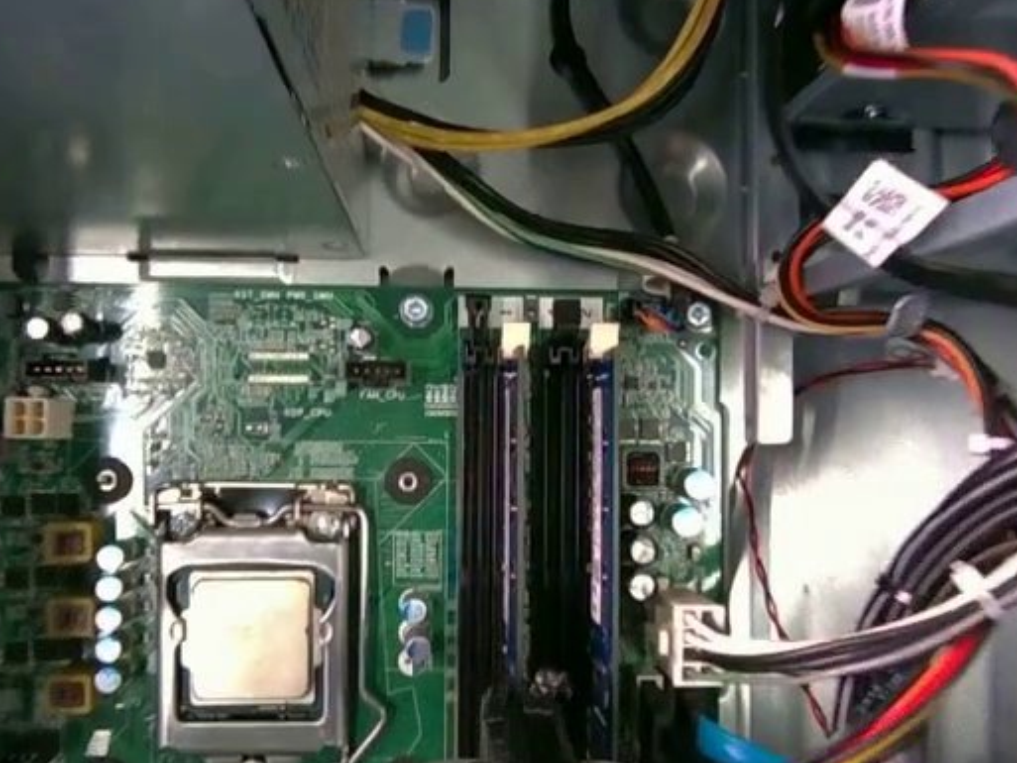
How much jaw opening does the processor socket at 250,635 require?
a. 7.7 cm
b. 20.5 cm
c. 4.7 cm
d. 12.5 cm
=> c
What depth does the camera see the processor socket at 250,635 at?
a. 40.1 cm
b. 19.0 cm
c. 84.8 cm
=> b
